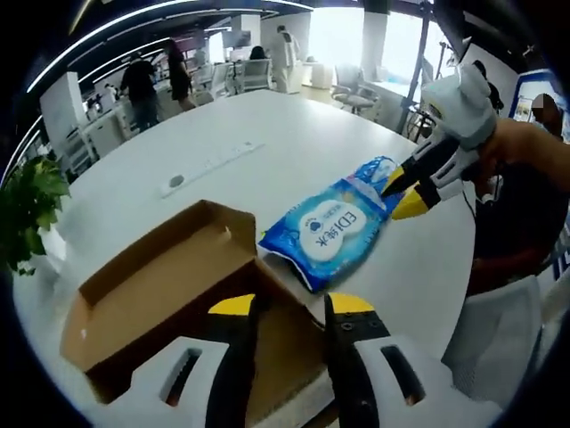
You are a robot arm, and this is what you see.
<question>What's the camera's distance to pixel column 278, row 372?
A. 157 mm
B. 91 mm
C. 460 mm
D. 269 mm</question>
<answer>A.</answer>
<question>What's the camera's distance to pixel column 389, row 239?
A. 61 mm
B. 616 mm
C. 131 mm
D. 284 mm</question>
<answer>D.</answer>
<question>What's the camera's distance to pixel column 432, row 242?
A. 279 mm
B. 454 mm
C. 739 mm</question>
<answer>A.</answer>
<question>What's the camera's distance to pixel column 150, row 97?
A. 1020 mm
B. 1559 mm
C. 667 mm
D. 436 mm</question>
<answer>B.</answer>
